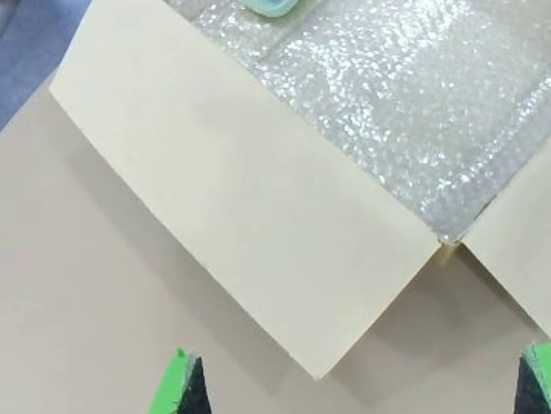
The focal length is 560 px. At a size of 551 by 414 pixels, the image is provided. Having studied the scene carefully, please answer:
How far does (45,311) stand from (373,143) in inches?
12.69

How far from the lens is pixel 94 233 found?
47.6 cm

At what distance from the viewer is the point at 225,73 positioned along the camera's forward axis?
36.8cm

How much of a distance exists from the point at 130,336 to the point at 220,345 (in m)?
0.081

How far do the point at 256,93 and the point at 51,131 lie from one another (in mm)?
258

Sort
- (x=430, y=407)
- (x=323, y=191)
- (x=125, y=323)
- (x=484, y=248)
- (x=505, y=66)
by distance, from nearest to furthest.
1. (x=484, y=248)
2. (x=323, y=191)
3. (x=430, y=407)
4. (x=505, y=66)
5. (x=125, y=323)

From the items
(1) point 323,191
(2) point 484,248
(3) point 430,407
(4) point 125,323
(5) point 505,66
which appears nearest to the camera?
(2) point 484,248

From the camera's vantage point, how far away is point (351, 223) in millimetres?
333

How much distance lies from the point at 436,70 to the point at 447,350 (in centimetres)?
22.1

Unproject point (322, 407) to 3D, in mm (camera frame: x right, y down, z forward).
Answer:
(33, 151, 401)

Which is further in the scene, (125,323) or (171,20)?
(125,323)

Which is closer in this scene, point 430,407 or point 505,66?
point 430,407

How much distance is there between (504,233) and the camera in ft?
0.975

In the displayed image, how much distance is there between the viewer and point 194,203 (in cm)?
39.0

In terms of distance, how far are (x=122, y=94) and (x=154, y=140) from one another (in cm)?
5.0

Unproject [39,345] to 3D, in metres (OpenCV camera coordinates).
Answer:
(-0.217, 0.124, 0.466)

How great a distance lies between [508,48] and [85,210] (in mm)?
391

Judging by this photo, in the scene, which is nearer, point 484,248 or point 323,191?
point 484,248

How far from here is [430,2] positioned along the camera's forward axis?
44.1 centimetres

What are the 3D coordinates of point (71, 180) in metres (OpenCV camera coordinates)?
(-0.189, -0.024, 0.494)

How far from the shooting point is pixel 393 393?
391 millimetres

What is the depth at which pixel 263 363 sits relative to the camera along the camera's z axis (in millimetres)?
419

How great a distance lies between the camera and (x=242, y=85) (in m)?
0.362
